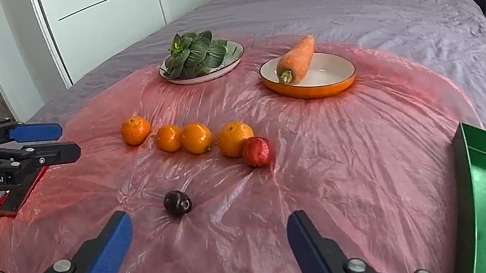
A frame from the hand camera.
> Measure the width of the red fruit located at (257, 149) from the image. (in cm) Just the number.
3.4
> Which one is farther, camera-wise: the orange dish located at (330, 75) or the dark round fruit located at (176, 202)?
orange dish
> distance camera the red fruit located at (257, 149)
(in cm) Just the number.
27.0
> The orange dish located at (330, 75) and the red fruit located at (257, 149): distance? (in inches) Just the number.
9.4
